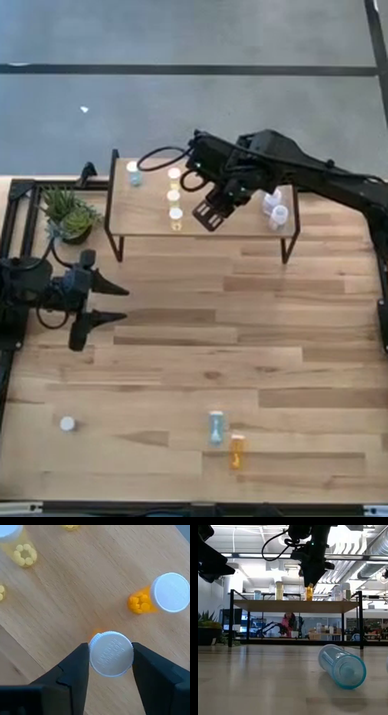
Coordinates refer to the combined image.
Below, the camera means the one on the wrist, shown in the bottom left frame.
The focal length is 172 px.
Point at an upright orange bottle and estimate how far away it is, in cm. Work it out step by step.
Pixel: (111, 654)
Edge pixels: (111, 630), (111, 676)
Apparent size = 676 - 630 = 46 px
Real size ≈ 2.7 cm
Depth = focal length · real size / apparent size = 172 · 2.7 / 46 = 10.1 cm
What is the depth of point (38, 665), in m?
0.158
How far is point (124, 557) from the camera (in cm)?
17.0
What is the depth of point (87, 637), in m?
0.164
